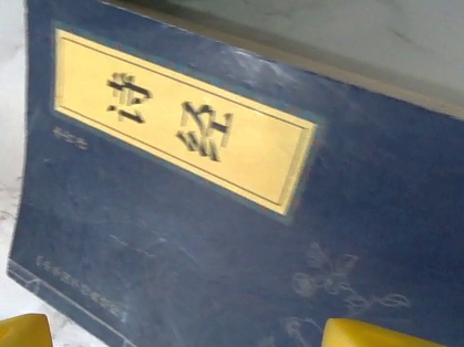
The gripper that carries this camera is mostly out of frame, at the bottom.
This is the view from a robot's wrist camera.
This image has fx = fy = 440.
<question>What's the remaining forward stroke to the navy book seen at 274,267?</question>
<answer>0.039 meters</answer>
